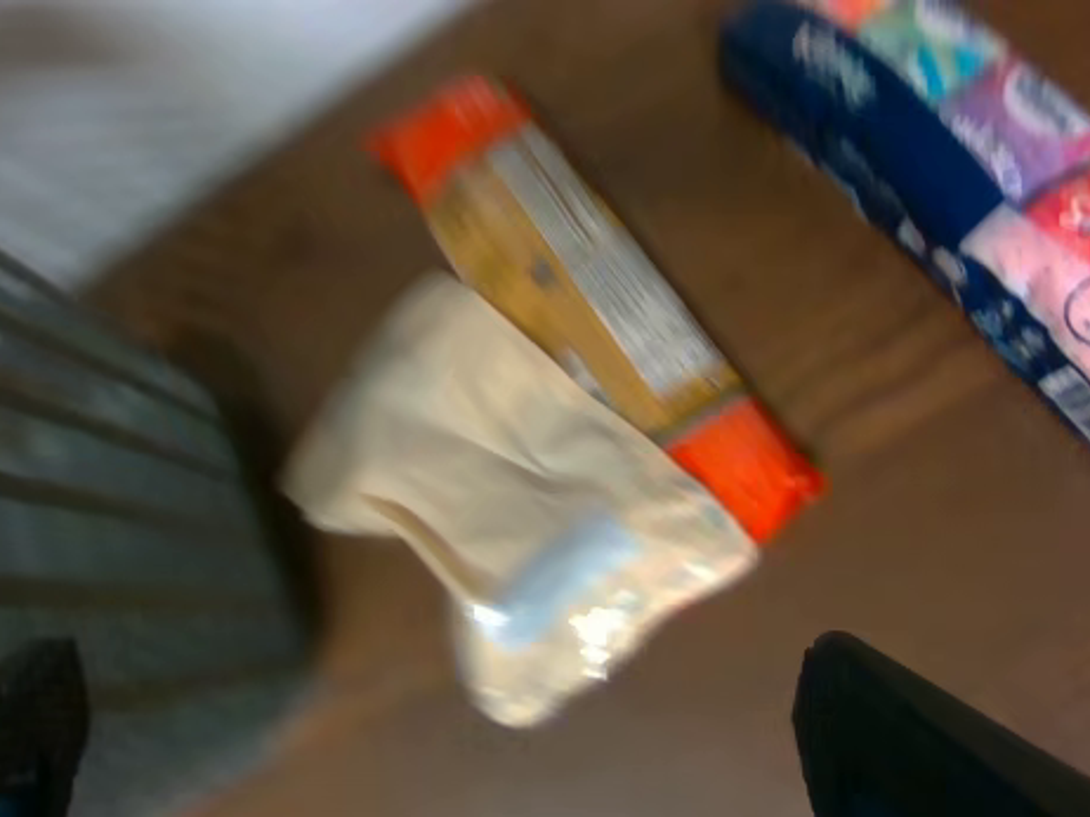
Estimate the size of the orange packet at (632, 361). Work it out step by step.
Real size ≈ 28.8 cm
Opposite edges: (423, 107), (773, 532)
Apparent size = sqrt((773 - 423)^2 + (532 - 107)^2) = 551 px
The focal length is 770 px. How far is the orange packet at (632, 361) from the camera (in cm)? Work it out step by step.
Depth = focal length * real size / apparent size = 770 * 28.8 / 551 = 40.2 cm
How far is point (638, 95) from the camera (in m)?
0.426
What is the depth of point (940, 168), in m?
0.312
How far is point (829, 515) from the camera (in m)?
0.352
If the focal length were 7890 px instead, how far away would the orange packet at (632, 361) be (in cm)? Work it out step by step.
Depth = focal length * real size / apparent size = 7890 * 28.8 / 551 = 412.4 cm
